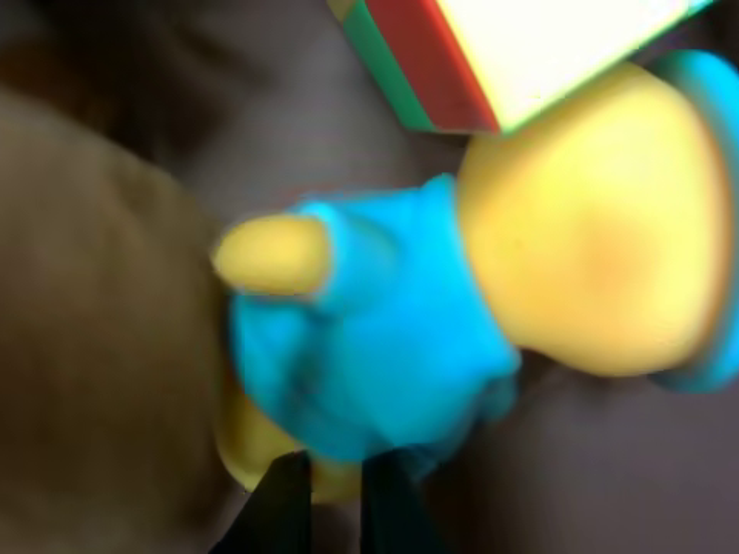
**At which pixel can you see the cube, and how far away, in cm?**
513,45, 5.8 centimeters

